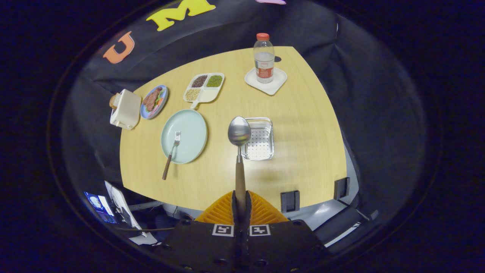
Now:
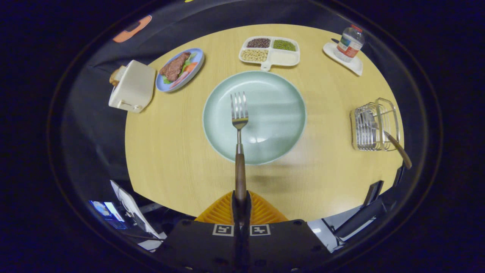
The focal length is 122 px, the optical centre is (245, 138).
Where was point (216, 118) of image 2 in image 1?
[167, 138]
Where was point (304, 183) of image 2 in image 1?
[208, 179]
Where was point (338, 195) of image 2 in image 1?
hidden
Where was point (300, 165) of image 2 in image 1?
[205, 167]
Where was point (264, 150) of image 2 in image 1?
[186, 157]
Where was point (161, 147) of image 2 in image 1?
[143, 154]
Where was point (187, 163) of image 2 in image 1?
[155, 164]
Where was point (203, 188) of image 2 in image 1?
[161, 178]
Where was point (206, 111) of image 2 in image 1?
[162, 134]
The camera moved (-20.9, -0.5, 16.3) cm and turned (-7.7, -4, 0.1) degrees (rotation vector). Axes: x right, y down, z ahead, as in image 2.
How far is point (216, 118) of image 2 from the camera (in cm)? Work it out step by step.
Same point in image 1: (167, 138)
Lens distortion: too large to triangulate
Depth by eye: about 25.4 cm
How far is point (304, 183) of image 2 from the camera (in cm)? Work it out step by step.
Same point in image 1: (208, 179)
Lens distortion: too large to triangulate
Depth by eye: about 21.2 cm
